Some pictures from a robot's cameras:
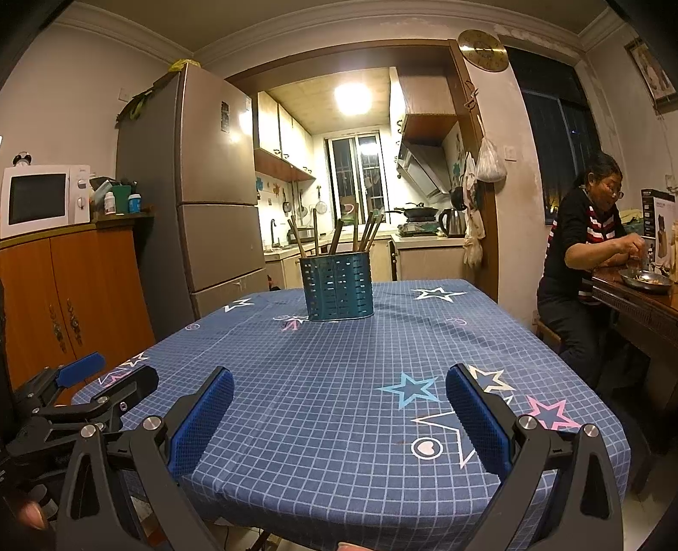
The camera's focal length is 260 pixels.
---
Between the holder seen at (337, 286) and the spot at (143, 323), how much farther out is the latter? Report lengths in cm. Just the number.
32.1
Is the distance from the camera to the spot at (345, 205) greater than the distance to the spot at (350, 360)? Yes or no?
yes
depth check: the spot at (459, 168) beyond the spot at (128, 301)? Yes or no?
yes
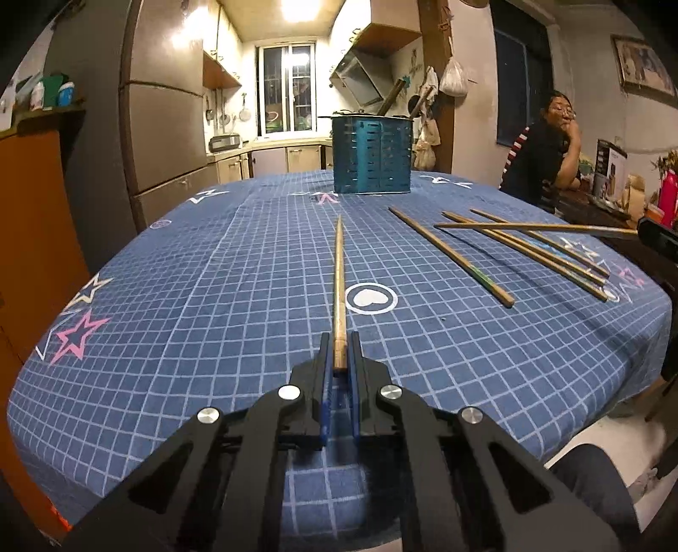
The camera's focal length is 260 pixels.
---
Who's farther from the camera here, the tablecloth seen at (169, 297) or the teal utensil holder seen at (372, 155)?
teal utensil holder
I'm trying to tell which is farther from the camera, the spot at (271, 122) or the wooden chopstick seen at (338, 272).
spot at (271, 122)
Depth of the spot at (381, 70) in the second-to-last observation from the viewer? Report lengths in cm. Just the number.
179.9
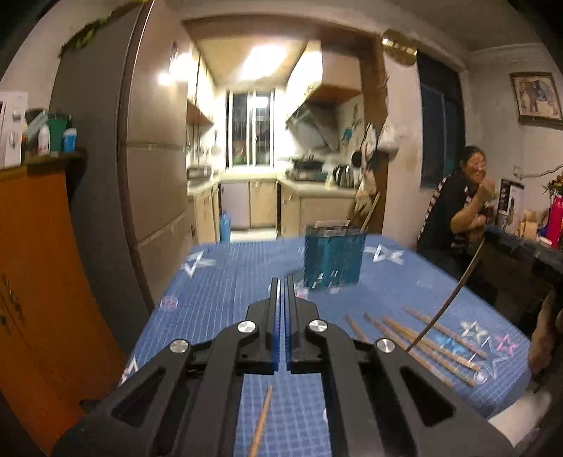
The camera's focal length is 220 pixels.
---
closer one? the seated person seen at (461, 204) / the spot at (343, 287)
spot at (343, 287)
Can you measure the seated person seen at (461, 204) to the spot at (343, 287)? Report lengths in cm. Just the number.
96.4
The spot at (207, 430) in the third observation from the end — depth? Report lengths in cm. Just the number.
8.0
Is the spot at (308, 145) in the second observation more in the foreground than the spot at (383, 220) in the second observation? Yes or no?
no
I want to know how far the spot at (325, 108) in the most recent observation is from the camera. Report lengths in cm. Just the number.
198.3
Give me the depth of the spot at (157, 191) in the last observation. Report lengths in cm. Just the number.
76.8
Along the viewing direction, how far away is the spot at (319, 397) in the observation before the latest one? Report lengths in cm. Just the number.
7.8
